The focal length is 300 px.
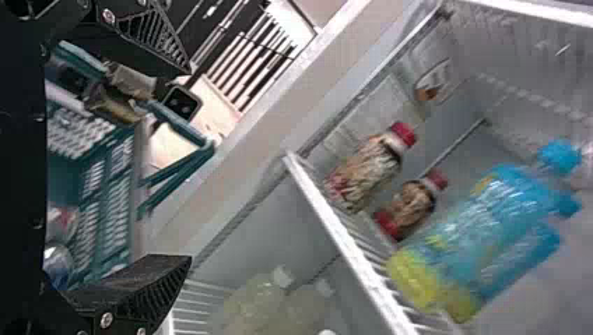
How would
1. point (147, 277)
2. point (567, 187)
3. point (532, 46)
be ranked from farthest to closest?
point (567, 187), point (532, 46), point (147, 277)

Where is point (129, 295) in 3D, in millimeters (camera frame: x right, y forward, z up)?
(-69, 120, -52)

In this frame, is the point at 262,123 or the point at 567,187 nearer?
the point at 262,123

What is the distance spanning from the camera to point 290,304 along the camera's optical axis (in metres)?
0.50

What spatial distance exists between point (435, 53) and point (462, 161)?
25.3cm

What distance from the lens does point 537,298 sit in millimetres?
447

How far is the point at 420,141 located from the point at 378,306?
1.235ft

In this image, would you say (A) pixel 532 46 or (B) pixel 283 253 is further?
(B) pixel 283 253

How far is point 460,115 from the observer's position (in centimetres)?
55.6

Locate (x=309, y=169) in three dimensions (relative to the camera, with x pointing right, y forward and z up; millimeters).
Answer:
(12, 435, -5)

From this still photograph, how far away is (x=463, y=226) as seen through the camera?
28.3cm

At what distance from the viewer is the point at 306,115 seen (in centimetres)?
41.8

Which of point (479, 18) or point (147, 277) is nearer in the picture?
point (147, 277)

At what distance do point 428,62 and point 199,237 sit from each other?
0.44 m

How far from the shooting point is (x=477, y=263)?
0.896ft

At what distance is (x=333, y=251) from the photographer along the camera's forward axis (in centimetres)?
63.5

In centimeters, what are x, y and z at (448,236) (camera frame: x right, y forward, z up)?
(14.0, 28.8, -6.7)

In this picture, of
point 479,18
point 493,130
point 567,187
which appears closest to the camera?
point 479,18

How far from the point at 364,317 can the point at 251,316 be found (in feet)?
0.84

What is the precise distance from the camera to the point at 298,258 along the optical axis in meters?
0.60

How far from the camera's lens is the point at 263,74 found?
10.093 feet

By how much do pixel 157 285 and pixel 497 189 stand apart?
28.6 centimetres

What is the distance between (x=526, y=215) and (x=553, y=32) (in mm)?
173
